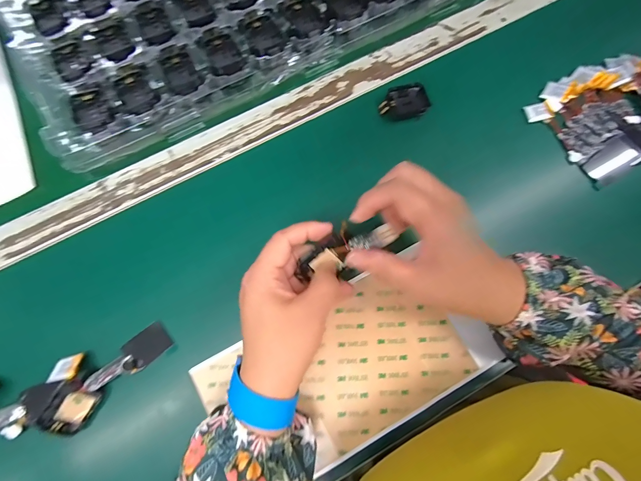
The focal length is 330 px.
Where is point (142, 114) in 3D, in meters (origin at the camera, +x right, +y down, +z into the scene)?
(-0.174, -0.123, 0.319)

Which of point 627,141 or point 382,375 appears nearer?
point 382,375

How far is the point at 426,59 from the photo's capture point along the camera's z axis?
1.209 ft

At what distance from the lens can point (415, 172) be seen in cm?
22.6

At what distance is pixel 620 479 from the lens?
158 mm

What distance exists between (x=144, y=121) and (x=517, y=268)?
0.357m

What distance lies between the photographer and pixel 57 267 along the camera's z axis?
13.40 inches

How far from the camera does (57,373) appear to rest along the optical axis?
0.267 m

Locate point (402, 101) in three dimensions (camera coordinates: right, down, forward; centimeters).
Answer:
(8.5, -14.6, 34.1)

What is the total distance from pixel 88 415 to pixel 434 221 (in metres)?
0.315

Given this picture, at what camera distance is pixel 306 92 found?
0.353 meters

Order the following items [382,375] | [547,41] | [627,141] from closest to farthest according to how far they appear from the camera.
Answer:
[382,375] → [627,141] → [547,41]

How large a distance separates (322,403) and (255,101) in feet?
1.000

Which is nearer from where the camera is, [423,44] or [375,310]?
[375,310]

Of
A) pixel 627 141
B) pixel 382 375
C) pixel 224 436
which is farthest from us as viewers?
pixel 627 141

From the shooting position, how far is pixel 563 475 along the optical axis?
0.167 meters

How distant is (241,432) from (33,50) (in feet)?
1.340

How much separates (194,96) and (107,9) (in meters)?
0.141

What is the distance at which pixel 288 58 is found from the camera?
1.105 ft

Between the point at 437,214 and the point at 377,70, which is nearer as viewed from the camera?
the point at 437,214

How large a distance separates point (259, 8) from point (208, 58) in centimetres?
7.7

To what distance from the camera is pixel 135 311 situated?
38.8 cm

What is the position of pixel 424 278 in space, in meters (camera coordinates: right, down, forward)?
(0.069, 0.025, 0.217)
